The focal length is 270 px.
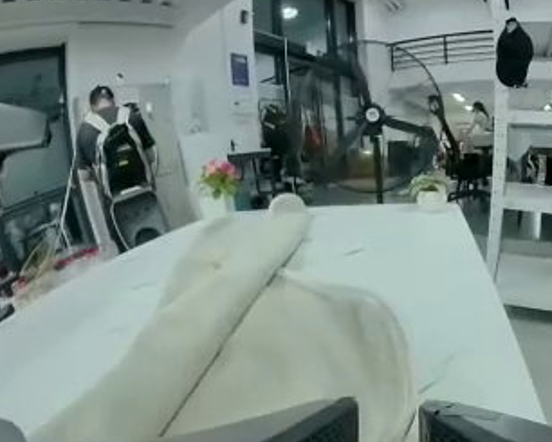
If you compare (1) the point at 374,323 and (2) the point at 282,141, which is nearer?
(1) the point at 374,323

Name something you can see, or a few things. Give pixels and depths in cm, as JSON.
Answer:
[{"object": "towel", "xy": [264, 325], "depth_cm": 24.3}]

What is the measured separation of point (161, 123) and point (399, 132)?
7.954 ft

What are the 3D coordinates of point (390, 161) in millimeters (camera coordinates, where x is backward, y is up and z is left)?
(-1399, 343, -596)

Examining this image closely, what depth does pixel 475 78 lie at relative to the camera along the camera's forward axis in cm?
511.9

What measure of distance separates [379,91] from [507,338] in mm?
1459

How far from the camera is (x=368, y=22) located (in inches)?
237.39

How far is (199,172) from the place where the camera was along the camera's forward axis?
3.192m

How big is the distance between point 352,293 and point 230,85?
13.616 ft

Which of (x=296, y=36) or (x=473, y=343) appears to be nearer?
(x=473, y=343)

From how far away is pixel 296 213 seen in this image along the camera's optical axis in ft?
2.045

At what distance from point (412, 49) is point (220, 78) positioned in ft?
17.496

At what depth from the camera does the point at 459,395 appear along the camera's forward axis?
0.355ft

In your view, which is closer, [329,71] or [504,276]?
[504,276]

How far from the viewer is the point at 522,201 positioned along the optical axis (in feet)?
2.734

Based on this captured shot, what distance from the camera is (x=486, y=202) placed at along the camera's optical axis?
2167 mm

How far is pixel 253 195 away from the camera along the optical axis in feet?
13.148

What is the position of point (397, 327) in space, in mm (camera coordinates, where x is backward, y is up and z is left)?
(-178, -80, -87)
